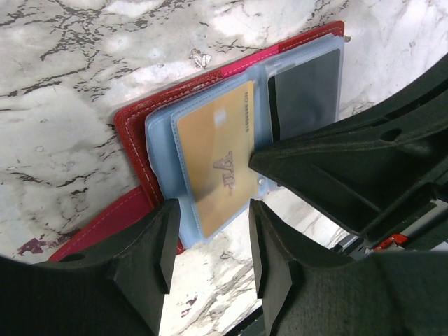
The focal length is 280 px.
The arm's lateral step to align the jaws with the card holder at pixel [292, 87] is 1.8 inches to the right.
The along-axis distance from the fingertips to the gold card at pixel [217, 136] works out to 1.0 inches.
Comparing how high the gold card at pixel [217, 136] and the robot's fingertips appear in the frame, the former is higher.
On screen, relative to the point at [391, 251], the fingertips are higher.
